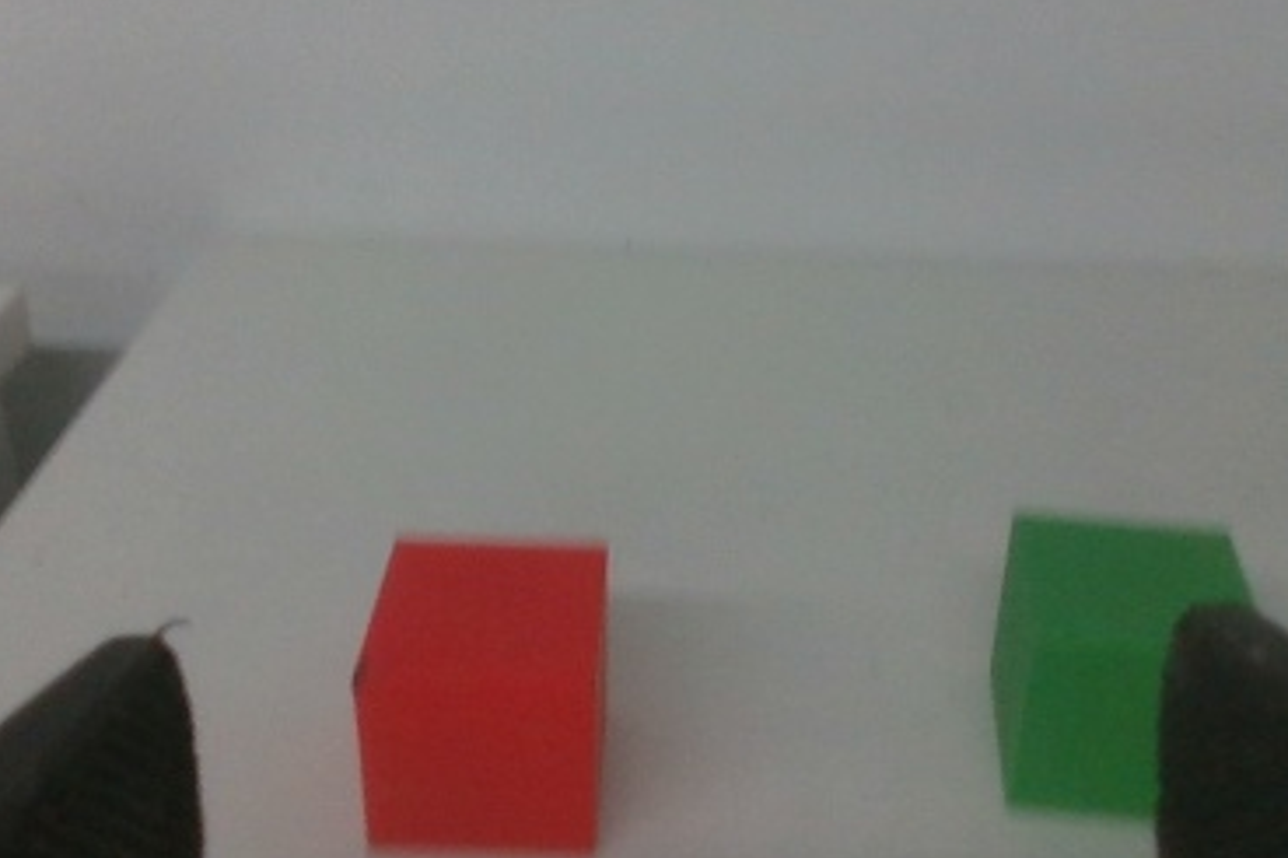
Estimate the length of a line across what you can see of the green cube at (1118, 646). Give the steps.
Physical span ≈ 7.1 cm
Edges: (1104, 813), (1130, 523)
Span in the image = √((1130 − 1104)² + (813 − 523)²) = 291 px
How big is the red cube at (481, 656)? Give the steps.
Physical span ≈ 7.1 cm
Edges: (476, 854), (484, 542)
Span in the image = √((484 − 476)² + (854 − 542)²) = 312 px
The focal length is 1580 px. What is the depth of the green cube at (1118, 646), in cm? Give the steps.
Depth = focal length × physical span / span in the image = 1580 × 7.1 / 291 = 38.5 cm
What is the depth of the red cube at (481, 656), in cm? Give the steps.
Depth = focal length × physical span / span in the image = 1580 × 7.1 / 312 = 36.0 cm
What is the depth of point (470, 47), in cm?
63.7
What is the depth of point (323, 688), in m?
0.420
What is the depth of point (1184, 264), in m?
0.663
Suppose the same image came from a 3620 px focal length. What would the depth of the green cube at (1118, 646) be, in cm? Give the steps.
Depth = focal length × physical span / span in the image = 3620 × 7.1 / 291 = 88.3 cm
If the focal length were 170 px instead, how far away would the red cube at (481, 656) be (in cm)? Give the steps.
Depth = focal length × physical span / span in the image = 170 × 7.1 / 312 = 3.9 cm
